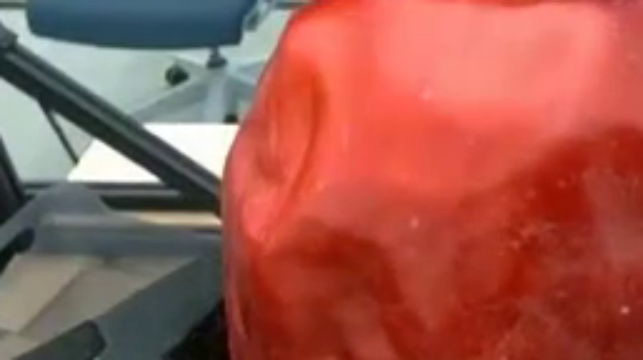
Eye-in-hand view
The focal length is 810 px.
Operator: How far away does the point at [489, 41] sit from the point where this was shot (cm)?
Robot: 6.7 centimetres, roughly.
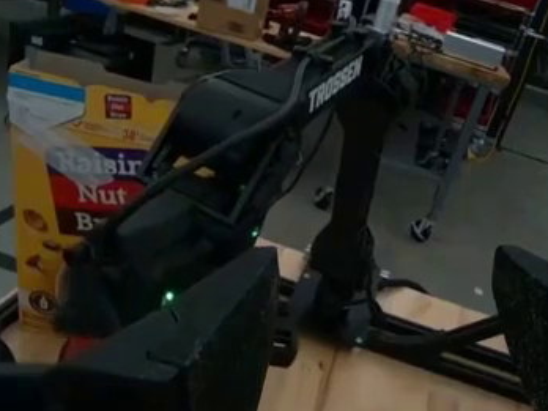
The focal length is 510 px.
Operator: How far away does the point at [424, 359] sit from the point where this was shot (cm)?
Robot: 72.9 centimetres, roughly.
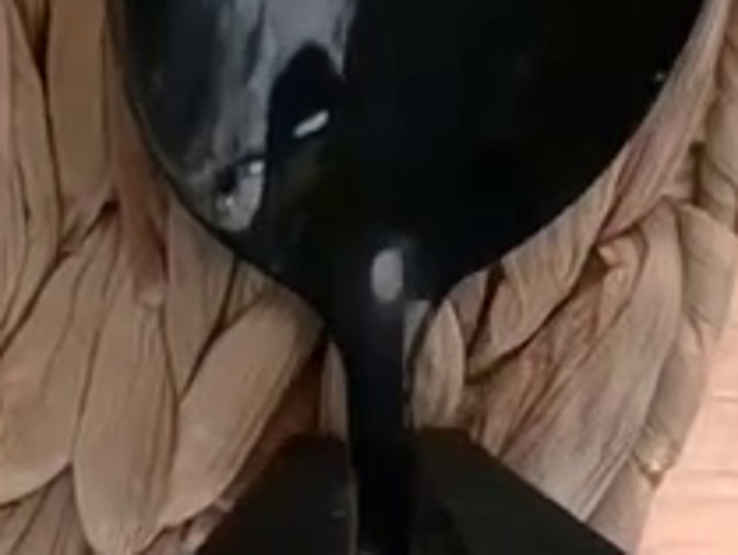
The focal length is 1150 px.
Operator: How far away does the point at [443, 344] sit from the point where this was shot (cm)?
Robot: 10.5 centimetres, roughly.
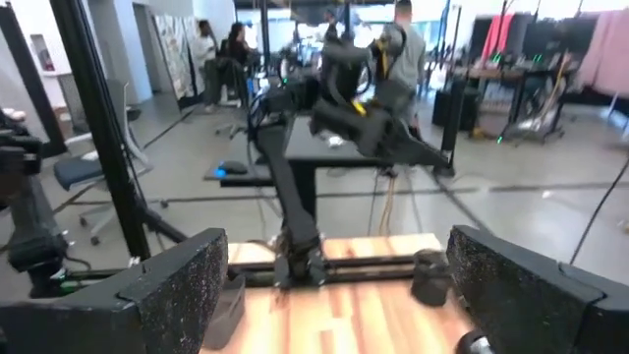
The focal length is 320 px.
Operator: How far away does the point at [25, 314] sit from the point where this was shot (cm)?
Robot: 3.9 centimetres, roughly.
